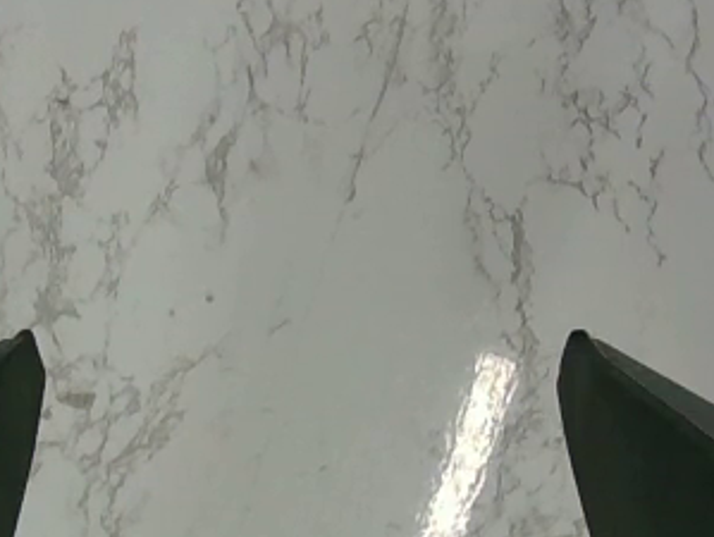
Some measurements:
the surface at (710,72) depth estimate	0.327 metres.
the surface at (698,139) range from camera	0.327 metres.
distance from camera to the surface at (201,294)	0.423 metres.
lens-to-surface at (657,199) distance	0.331 metres.
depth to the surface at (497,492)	0.348 metres.
